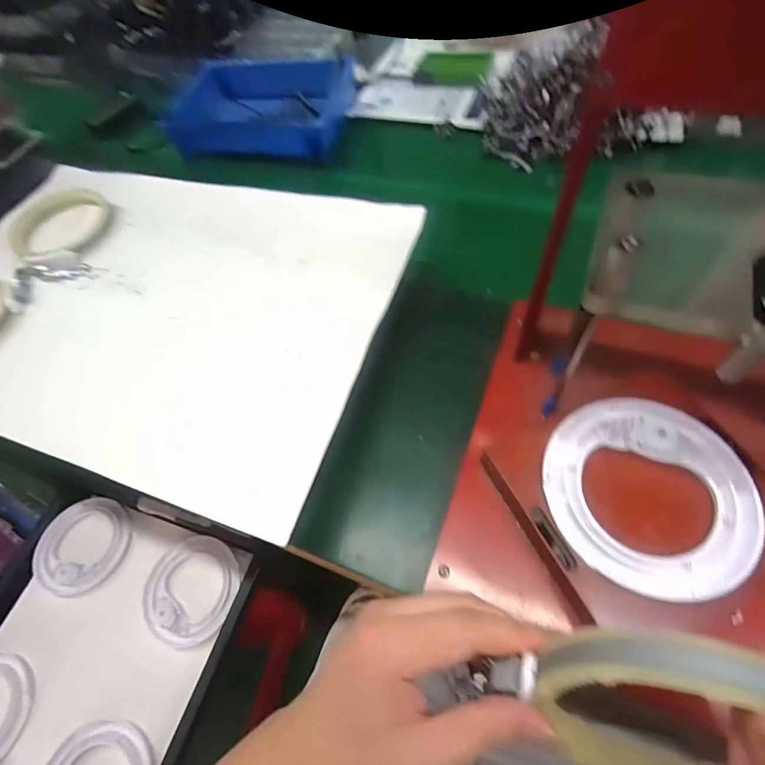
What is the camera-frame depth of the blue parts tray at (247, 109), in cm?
73.5
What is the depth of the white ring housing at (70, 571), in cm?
61.6
